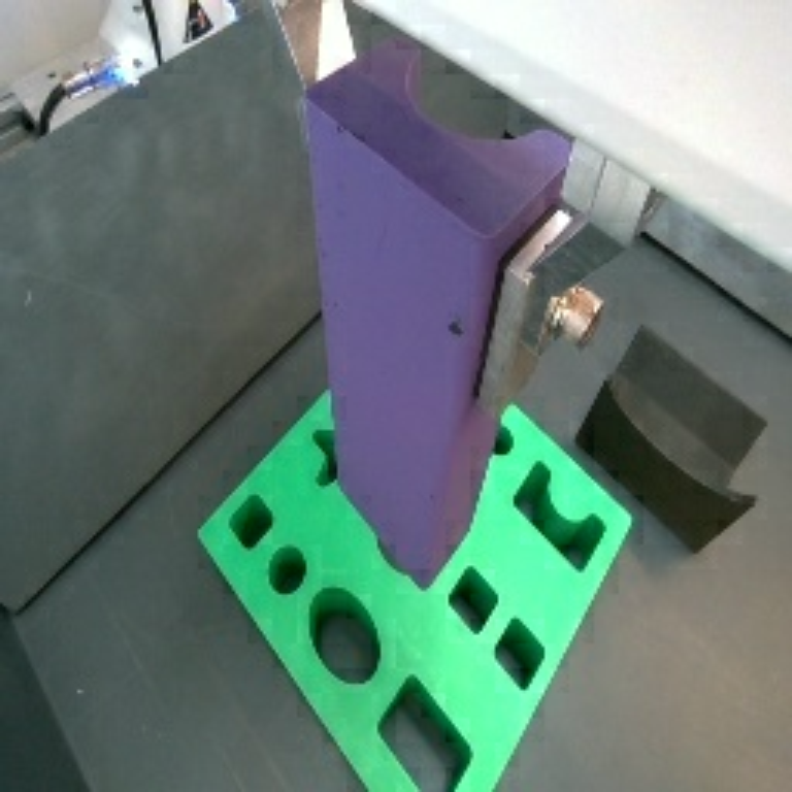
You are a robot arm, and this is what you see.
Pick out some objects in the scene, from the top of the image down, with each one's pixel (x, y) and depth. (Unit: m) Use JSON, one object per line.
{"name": "black curved block", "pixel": [660, 425], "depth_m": 0.440}
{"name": "green shape sorting board", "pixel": [471, 654], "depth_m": 0.314}

